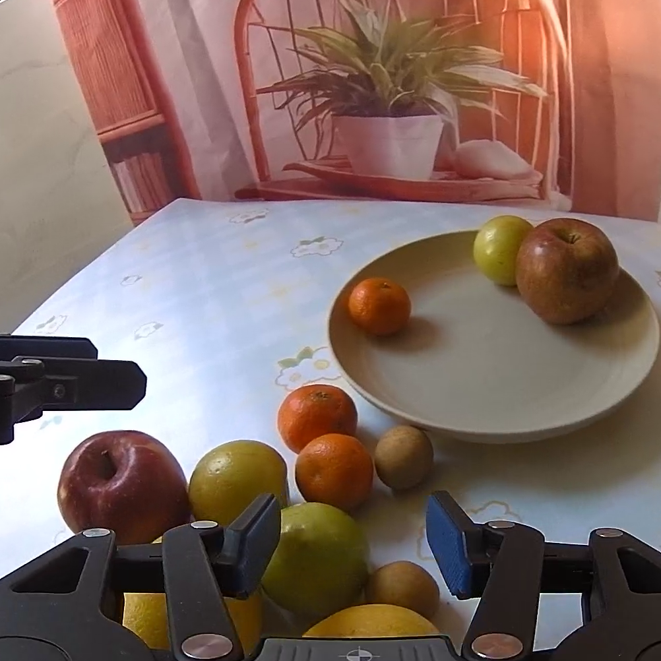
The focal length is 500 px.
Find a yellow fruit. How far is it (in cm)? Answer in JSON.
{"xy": [238, 472], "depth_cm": 19.9}
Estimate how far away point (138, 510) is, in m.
0.19
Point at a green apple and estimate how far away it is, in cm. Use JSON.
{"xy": [495, 251], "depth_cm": 30.4}
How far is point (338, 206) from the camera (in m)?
0.49
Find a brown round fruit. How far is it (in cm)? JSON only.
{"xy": [403, 456], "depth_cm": 21.6}
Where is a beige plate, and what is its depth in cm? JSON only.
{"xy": [476, 370], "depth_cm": 27.2}
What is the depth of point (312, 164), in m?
0.62
